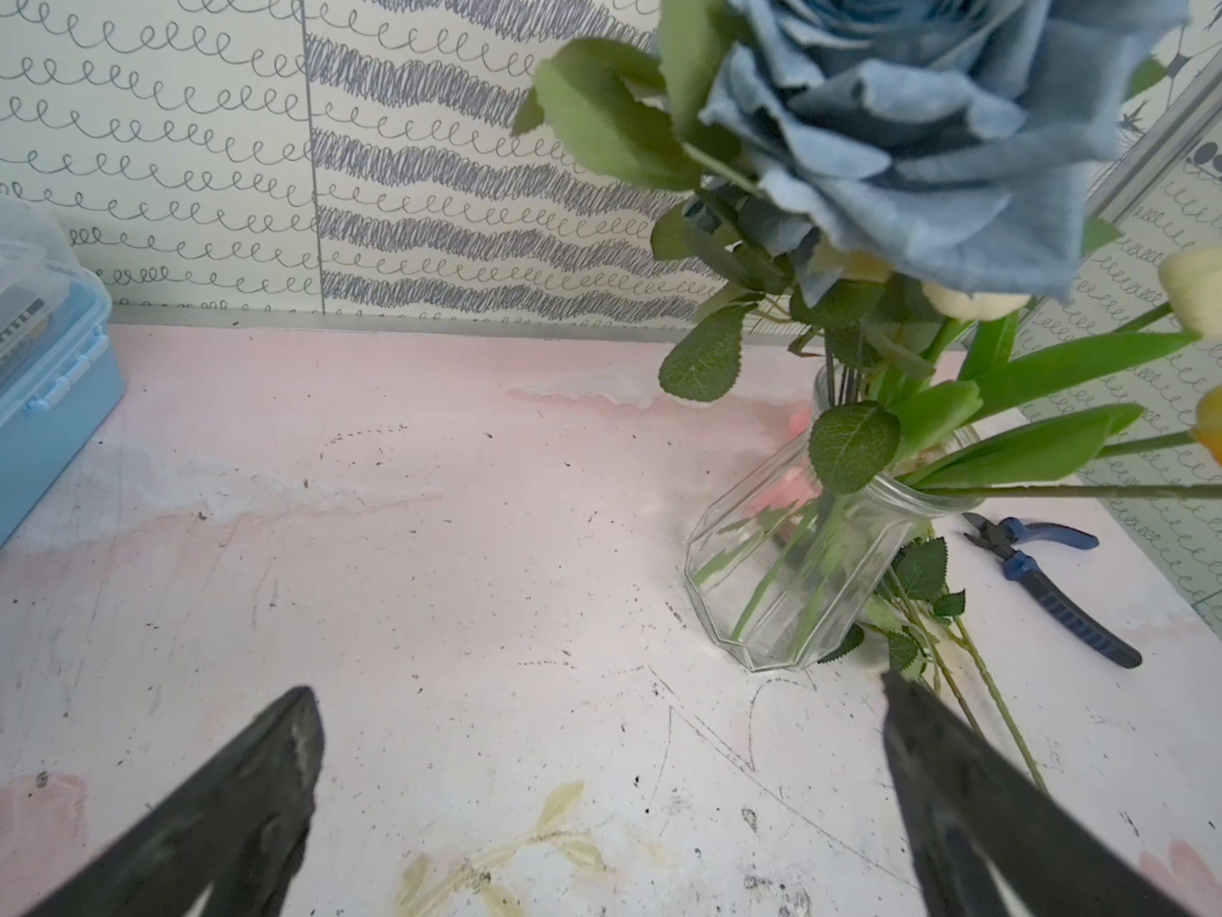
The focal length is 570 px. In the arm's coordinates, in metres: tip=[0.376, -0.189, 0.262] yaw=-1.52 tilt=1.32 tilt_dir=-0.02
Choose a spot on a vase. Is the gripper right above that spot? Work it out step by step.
Vase: at (794, 550)
Spot straight below the gripper: below the picture
Gap right in the picture: about 0.150 m
Gap up in the picture: about 0.150 m
Picture right, in the arm's axes = (cos(yaw), sin(yaw)) = (cos(-1.52), sin(-1.52)) = (0.051, -0.999)
Picture up, in the arm's axes = (-sin(yaw), cos(yaw)) = (0.999, 0.051)
Move = gap right * picture right + gap up * picture up = 0.150 * (0.051, -0.999) + 0.150 * (0.999, 0.051) = (0.157, -0.142) m
Target = tip + move = (0.376, -0.189) + (0.157, -0.142) = (0.533, -0.331) m
Distance to move = sqrt(0.157^2 + (-0.142)^2) = 0.212 m
Lined up (within 0.02 m)? 0.212 >= 0.02, so no
